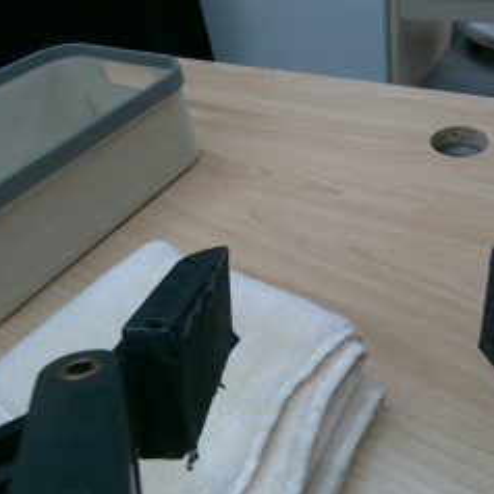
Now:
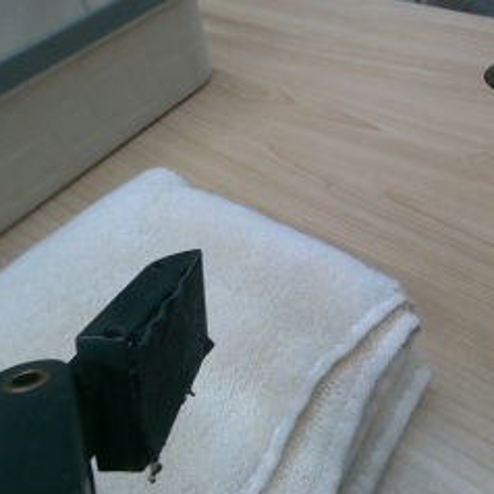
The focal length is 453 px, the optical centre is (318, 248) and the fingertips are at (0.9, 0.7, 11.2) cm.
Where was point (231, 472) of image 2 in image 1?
[220, 476]
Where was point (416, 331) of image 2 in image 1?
[363, 357]
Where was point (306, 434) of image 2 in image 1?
[278, 444]
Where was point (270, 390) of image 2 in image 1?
[249, 412]
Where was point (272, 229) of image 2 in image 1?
[248, 284]
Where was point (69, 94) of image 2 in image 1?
[80, 184]
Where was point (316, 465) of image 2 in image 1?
[286, 467]
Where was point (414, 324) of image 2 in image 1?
[360, 351]
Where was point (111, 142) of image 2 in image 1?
[115, 219]
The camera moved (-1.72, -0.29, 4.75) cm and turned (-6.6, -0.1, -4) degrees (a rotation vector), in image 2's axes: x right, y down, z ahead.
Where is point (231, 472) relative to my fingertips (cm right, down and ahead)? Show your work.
In image 1: (220, 476)
Lens distortion: small
With the camera's turn undone = (220, 476) rotated by (6.6, 0.1, 4) degrees = (212, 407)
Parallax in y = 407 - 472 = -65 px
Pixels from centre = 407 - 248 = 159 px
Depth = (focal length × move down - pixels from centre × move ahead) / parallax = (453 × (-0.29) - 159 × 4.75) / (-65) = (-131.37 - 755.25) / (-65) = -886.62 / (-65) = 13.6 cm
Right of the camera = (x - centre x) × depth / focal length = (231 - 318) × 13.6 / 453 = -2.6 cm
Down from the camera = (y - centre y) × depth / focal length = (472 - 248) × 13.6 / 453 = 6.7 cm
Offset = (right, down, depth) - fingertips = (-2.6, 6.7, 13.6) - (0.9, 0.7, 11.2) = (-3.5, 6.0, 2.4) cm
Between the fingers? no
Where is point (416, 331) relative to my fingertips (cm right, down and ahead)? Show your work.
In image 1: (363, 357)
Lens distortion: small
With the camera's turn undone = (363, 357) rotated by (6.6, 0.1, 4) degrees = (357, 306)
Parallax in x = 357 - 416 = -59 px
Pixels from centre = 357 - 318 = 39 px
Depth = (focal length × move right - pixels from centre × move ahead) / parallax = (453 × (-1.72) - 39 × 4.75) / (-59) = (-779.16 - 185.25) / (-59) = -964.41 / (-59) = 16.3 cm
Right of the camera = (x - centre x) × depth / focal length = (416 - 318) × 16.3 / 453 = 3.5 cm
Down from the camera = (y - centre y) × depth / focal length = (331 - 248) × 16.3 / 453 = 3.0 cm
Offset = (right, down, depth) - fingertips = (3.5, 3.0, 16.3) - (0.9, 0.7, 11.2) = (2.6, 2.3, 5.1) cm
Between the fingers? no
